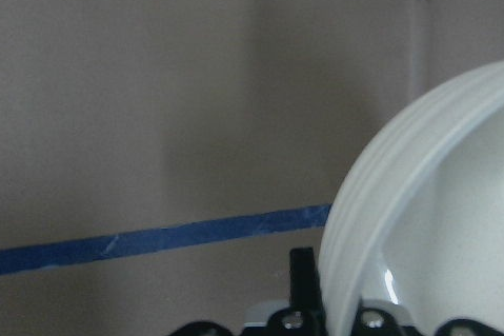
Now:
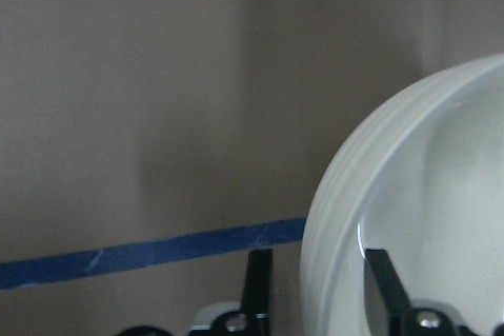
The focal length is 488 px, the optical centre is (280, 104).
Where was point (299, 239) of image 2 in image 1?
[297, 229]
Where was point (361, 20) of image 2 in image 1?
[354, 28]
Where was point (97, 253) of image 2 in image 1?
[113, 238]
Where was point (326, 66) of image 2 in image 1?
[323, 70]
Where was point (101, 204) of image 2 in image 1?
[118, 194]
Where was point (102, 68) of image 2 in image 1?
[121, 70]
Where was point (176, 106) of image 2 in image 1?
[186, 105]
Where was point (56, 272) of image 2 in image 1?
[76, 255]
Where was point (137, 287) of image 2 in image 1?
[149, 270]
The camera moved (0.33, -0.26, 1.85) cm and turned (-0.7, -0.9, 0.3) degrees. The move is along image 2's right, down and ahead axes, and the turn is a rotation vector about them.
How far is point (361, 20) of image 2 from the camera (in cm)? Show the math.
Match in image 1: (354, 28)
Lens distortion: small
Without the rotation = (354, 28) rotated by (0.7, 0.9, -0.3) degrees = (362, 21)
Shift in x = 362 - 361 = 1 px, too small to triangulate
Depth ≈ 19.1 cm
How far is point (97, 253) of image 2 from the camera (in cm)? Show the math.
Match in image 1: (113, 238)
Lens distortion: small
Without the rotation = (113, 238) rotated by (0.7, 0.9, -0.3) degrees = (123, 232)
Shift in x = 123 - 97 = 26 px
Pixels from centre = 123 - 280 = -157 px
Depth = (focal length · move right - pixels from centre · move ahead) / shift = (488 · 0.33 - (-157) · 1.85) / 26 = (161.04 - (-290.45)) / 26 = 451.49 / 26 = 17.4 cm
